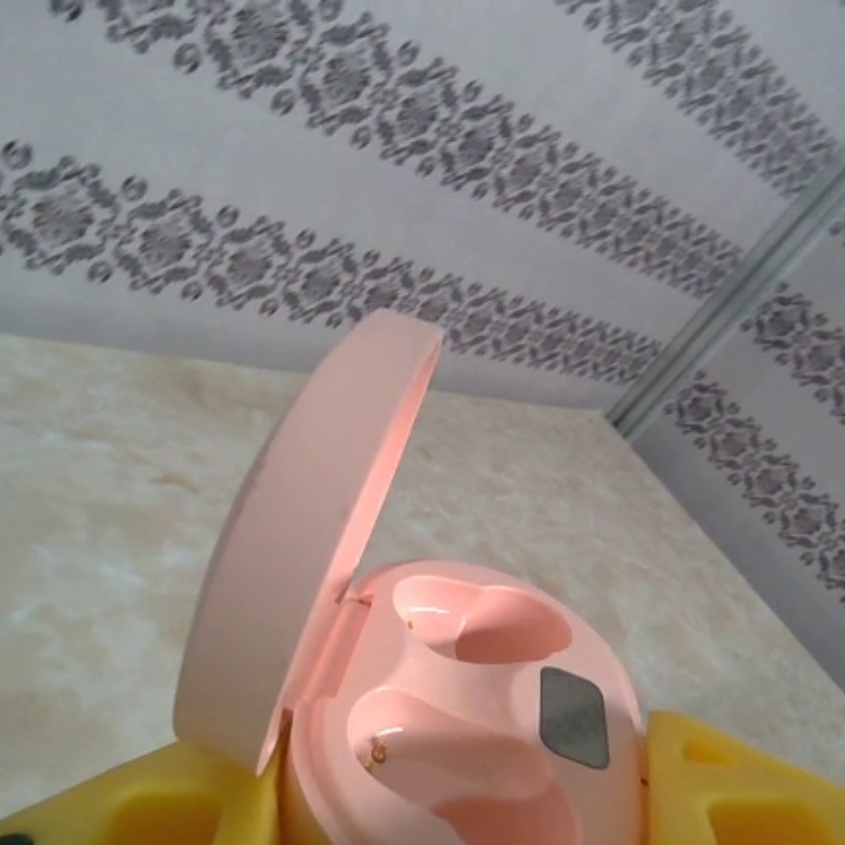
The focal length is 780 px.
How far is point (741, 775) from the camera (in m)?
0.075
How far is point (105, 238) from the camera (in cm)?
44.0
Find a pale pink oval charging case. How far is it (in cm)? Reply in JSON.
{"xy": [462, 790], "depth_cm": 7.9}
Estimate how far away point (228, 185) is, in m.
0.459
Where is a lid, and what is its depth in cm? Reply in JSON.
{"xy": [297, 531], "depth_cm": 6.7}
